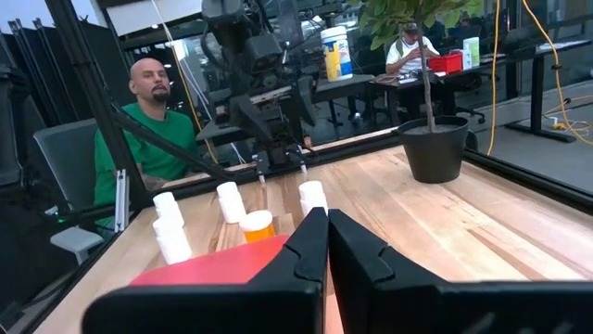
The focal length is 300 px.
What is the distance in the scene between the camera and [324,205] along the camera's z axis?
0.481 metres

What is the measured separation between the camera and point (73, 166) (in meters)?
1.496

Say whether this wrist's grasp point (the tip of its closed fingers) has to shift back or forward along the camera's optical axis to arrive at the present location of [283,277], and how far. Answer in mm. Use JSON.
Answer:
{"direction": "back", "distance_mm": 51}

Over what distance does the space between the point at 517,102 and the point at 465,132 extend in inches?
153.95

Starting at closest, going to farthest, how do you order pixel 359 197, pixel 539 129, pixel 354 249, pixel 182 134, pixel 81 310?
pixel 354 249, pixel 81 310, pixel 359 197, pixel 182 134, pixel 539 129

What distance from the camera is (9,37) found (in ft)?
6.269

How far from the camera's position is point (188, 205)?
28.71 inches

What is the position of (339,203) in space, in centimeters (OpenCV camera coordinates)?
(7.0, 6.3, 56.0)

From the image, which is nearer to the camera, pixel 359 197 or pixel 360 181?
pixel 359 197

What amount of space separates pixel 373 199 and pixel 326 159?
0.909 feet

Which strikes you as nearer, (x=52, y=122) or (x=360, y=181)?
(x=360, y=181)

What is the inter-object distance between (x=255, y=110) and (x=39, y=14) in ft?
9.415

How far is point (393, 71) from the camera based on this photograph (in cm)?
353.1

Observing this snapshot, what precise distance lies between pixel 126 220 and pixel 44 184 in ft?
0.840

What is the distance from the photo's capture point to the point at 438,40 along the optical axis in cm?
296.9

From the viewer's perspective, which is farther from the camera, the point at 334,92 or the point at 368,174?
the point at 334,92

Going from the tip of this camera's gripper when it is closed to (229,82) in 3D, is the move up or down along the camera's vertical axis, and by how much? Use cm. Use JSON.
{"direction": "up", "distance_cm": 15.4}

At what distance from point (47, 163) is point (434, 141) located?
1731 mm

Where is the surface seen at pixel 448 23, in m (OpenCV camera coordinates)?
(0.241, -0.240, 0.487)

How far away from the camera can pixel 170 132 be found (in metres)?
1.637

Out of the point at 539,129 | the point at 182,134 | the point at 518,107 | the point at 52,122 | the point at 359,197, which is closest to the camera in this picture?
the point at 359,197

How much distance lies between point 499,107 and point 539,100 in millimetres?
502

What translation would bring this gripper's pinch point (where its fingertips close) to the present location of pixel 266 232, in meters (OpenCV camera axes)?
(-0.059, 0.067, 0.299)

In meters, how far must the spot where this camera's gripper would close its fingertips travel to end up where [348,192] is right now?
0.494

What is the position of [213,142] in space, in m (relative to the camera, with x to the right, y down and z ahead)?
(-0.396, -0.122, 1.339)

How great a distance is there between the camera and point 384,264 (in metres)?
0.064

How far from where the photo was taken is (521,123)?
11.185 ft
